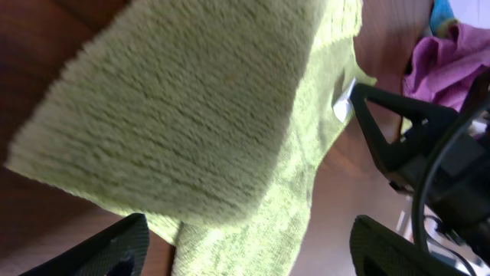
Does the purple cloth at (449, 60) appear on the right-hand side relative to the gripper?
yes
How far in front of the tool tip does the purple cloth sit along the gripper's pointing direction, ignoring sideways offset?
12.1 inches
